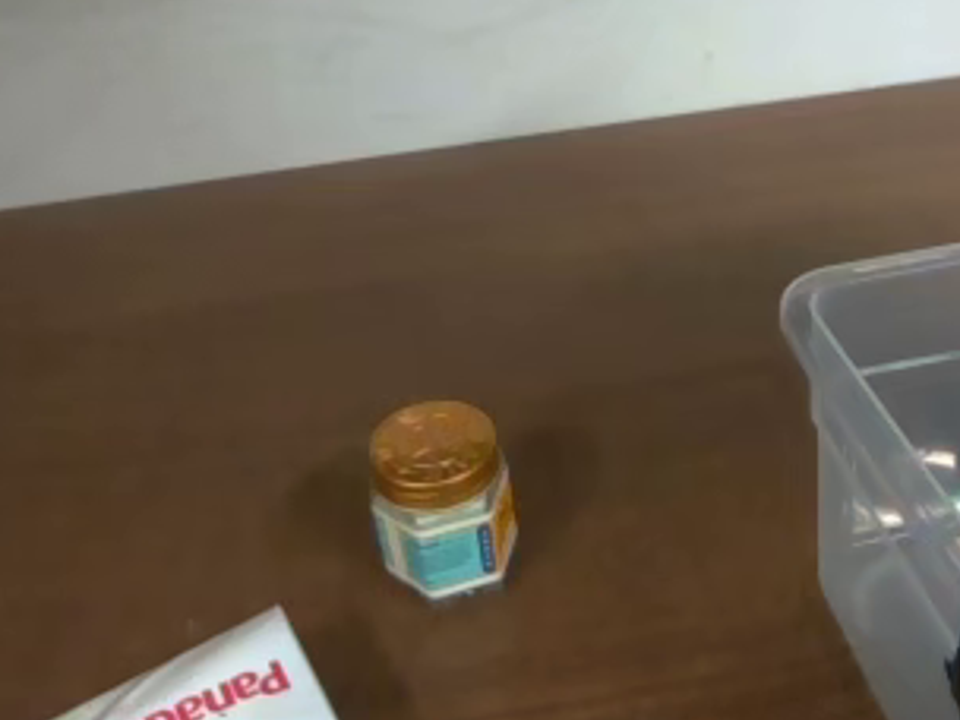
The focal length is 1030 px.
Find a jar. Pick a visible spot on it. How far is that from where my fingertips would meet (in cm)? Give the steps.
Where the fingertips would meet: pixel (460, 622), depth ≈ 9.5 cm
Jar: pixel (446, 525), depth ≈ 30.7 cm
Ahead = object depth - fingertip depth = 30.7 - 9.5 = 21.2 cm
Right of the fingertips ≈ -0.6 cm
Down from the fingertips ≈ 4.6 cm
Total distance = √(ahead² + right² + down²) = √(21.2² + (-0.6)² + 4.6²) = 21.7 cm
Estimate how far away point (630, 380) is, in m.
0.410
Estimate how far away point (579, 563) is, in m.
0.329
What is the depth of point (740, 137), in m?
0.597
